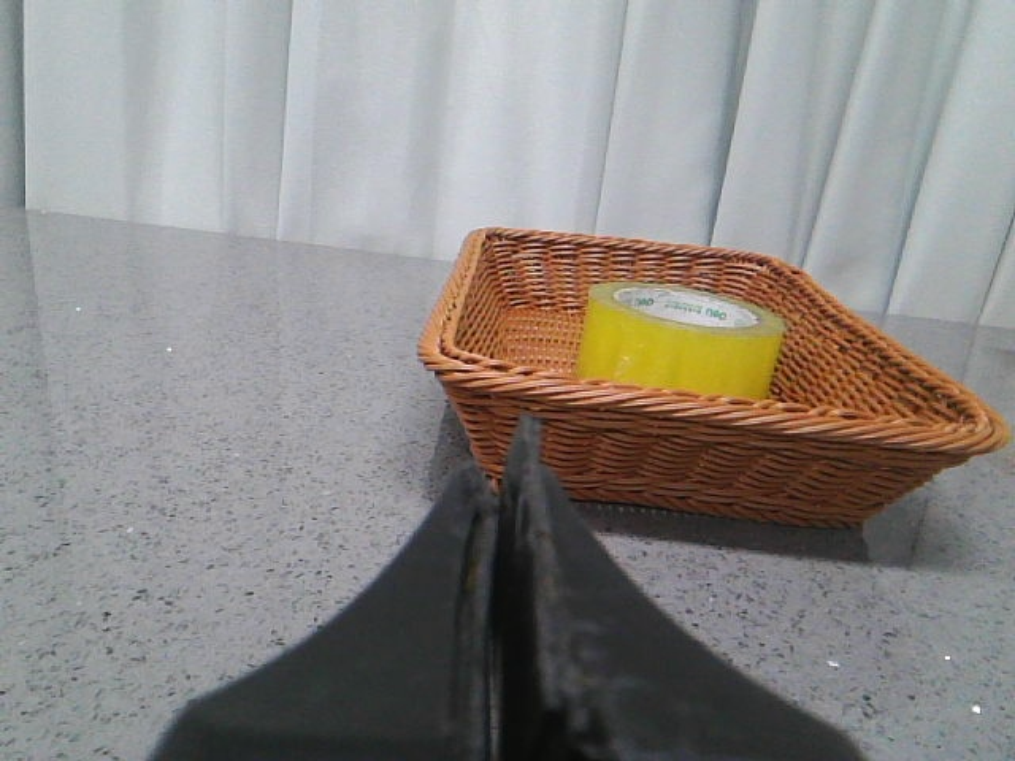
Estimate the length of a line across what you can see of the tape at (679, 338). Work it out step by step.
Actual span ≈ 10.5 cm
Opposite edges: (584, 326), (779, 352)
Span in pixels = sqrt((779 - 584)^2 + (352 - 326)^2) = 197 px
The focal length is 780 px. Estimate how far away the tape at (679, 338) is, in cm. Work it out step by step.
Distance = focal length * actual span / span in pixels = 780 * 10.5 / 197 = 41.6 cm
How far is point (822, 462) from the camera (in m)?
0.309
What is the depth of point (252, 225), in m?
0.783
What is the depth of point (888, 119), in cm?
73.9
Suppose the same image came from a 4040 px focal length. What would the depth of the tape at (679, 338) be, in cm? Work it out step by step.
Distance = focal length * actual span / span in pixels = 4040 * 10.5 / 197 = 215.3 cm
